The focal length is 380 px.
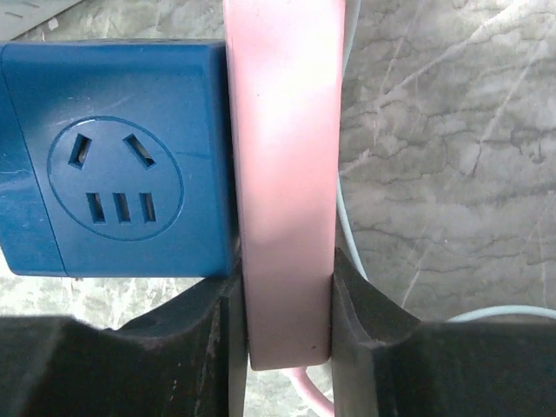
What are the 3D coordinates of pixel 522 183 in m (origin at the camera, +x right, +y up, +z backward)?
(0.083, 0.008, -0.121)

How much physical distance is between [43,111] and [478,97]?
12.7cm

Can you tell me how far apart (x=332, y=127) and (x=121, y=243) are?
61mm

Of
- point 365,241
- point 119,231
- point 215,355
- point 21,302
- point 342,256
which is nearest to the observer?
point 215,355

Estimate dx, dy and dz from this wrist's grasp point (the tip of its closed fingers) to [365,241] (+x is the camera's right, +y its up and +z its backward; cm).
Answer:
(2.9, 0.5, 0.0)

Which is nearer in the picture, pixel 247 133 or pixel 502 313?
pixel 247 133

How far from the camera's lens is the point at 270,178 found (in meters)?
0.097

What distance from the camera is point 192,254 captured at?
0.101 meters

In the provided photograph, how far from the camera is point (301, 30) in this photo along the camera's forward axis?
3.30 inches

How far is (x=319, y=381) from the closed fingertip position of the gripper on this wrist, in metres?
0.074

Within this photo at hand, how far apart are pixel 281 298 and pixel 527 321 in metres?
0.091

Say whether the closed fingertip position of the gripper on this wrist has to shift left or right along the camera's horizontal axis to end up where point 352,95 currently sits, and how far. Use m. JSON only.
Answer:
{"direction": "right", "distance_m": 0.022}

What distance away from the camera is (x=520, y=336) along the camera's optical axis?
0.031 metres

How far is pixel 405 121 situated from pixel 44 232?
0.118 m

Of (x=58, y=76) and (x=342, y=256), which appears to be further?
(x=342, y=256)

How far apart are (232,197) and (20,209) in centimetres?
5.1

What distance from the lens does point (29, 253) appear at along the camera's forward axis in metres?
0.102

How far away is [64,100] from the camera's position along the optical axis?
3.36 inches

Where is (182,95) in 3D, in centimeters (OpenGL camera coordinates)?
(-2.1, 2.5, -8.5)

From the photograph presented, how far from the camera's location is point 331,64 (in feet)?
0.285

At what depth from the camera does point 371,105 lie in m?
0.140

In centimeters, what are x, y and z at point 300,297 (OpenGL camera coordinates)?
(0.7, -2.6, -11.1)

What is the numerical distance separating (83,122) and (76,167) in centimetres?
1.1

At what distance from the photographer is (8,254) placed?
4.05 inches

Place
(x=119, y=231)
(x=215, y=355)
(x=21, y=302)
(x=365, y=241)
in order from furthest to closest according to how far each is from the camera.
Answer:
(x=21, y=302), (x=365, y=241), (x=119, y=231), (x=215, y=355)

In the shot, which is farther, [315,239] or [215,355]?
[315,239]

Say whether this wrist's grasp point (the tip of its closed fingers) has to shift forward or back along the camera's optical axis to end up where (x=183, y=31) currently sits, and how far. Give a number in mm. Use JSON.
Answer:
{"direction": "forward", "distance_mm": 21}
